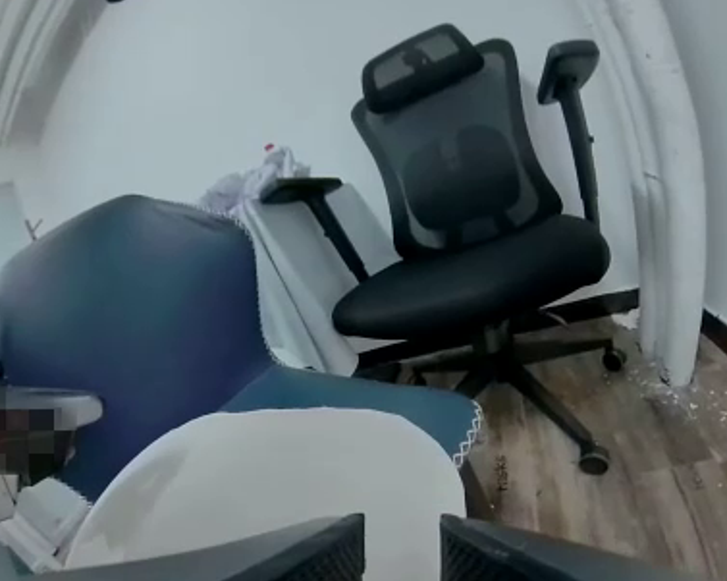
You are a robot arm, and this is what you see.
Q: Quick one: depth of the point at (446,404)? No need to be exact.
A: About 21 centimetres from the camera.
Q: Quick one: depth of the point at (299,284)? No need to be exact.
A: About 59 centimetres from the camera.
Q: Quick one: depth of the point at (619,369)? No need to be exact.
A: About 61 centimetres from the camera.
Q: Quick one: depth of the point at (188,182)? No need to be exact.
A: About 131 centimetres from the camera.
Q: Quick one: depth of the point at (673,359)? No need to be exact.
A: About 46 centimetres from the camera.
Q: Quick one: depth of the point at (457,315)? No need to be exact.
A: About 43 centimetres from the camera.
